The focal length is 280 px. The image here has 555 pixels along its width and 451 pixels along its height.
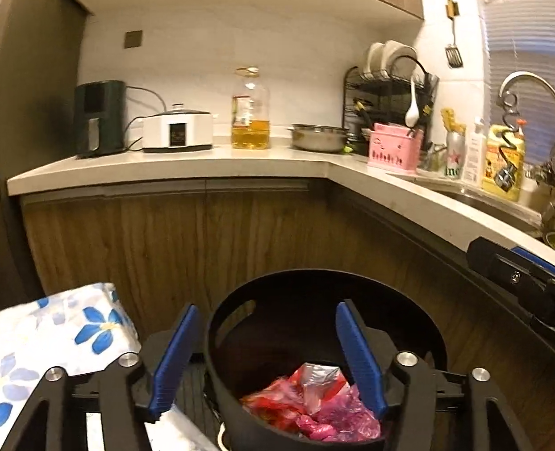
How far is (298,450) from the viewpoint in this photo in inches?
5.02

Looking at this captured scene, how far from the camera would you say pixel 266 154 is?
0.80 metres

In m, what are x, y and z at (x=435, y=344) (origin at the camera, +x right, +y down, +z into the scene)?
(0.155, 0.113, 0.213)

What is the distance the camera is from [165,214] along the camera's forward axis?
0.69m

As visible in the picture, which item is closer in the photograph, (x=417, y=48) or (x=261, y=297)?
(x=261, y=297)

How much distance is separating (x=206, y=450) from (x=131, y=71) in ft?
4.36

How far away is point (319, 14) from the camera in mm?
1061

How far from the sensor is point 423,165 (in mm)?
962

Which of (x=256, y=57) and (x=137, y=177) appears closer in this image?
(x=137, y=177)

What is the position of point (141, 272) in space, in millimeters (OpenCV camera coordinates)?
(-403, 136, 726)

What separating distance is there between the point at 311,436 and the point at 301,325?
0.528ft

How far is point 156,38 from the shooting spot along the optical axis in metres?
0.93

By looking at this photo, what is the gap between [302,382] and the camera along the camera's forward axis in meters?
0.35

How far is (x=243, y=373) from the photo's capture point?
302mm

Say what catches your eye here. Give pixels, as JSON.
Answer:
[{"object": "black bin", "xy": [315, 437]}]

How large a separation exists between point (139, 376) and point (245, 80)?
1069mm

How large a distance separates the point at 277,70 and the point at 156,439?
4.414 feet

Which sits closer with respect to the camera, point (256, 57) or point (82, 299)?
point (82, 299)
